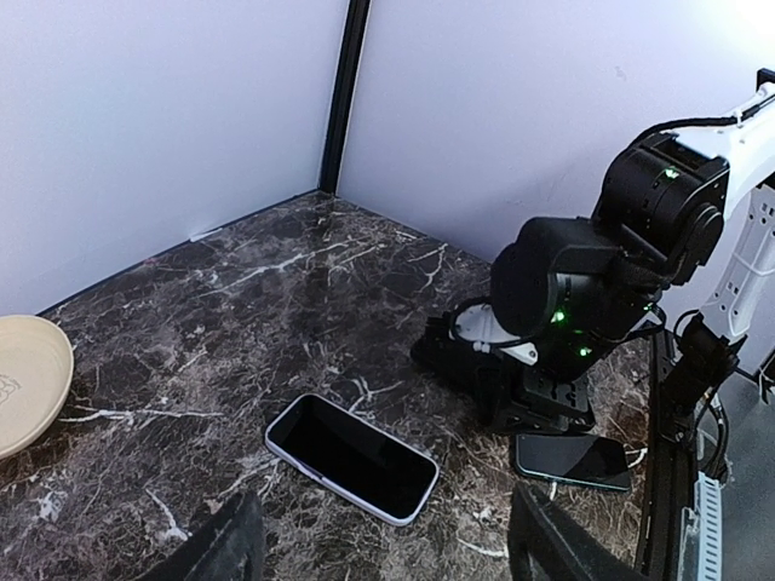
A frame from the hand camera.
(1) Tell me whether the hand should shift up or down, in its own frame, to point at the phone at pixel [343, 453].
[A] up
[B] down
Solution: B
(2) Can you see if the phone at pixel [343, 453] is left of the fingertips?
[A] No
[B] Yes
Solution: B
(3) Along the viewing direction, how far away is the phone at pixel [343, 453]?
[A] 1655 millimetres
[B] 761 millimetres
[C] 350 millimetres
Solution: C
